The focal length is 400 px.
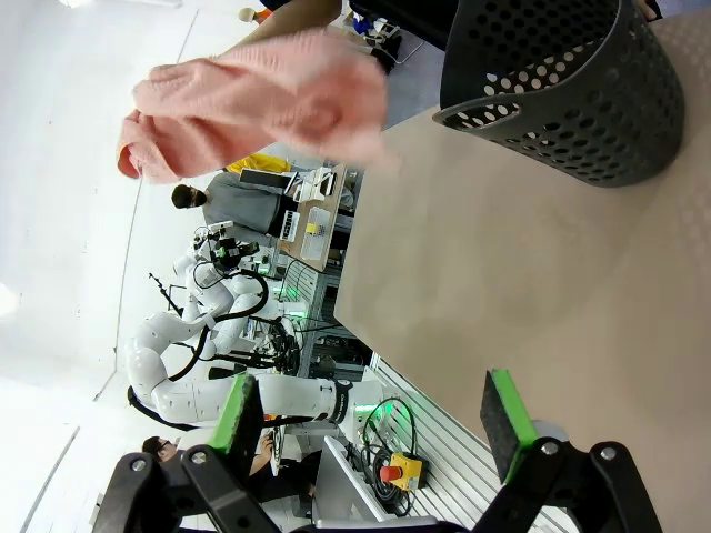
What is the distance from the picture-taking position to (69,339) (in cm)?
359.5

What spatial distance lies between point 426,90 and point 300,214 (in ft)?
4.788

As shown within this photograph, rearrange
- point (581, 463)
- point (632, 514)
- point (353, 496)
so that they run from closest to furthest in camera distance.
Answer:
point (632, 514), point (581, 463), point (353, 496)

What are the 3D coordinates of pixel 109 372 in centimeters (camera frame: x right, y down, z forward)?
(-277.1, 109.8, 380.8)

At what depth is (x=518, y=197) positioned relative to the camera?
570 millimetres

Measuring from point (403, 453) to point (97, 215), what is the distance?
13.023 feet

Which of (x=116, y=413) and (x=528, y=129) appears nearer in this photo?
(x=528, y=129)

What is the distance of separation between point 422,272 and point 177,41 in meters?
4.179

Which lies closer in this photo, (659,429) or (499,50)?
(659,429)

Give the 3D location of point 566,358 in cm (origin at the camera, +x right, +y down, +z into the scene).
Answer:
(25.0, 10.1, 43.2)

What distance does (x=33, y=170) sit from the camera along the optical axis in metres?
3.161

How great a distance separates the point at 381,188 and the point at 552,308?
0.715 m

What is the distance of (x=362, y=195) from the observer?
1232 mm

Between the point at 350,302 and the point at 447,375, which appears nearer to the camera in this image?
the point at 447,375

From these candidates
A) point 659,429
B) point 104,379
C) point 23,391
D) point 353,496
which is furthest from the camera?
point 104,379

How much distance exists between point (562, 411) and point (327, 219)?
1869 mm

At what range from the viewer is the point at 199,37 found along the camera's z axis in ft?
11.654

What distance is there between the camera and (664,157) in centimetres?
31.6

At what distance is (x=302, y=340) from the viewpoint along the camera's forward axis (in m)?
2.140

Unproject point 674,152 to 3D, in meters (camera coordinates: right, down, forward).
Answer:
(0.336, -0.129, 0.317)

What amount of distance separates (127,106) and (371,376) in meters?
3.868

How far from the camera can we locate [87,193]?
135.83 inches

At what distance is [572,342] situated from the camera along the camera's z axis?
1.406 ft
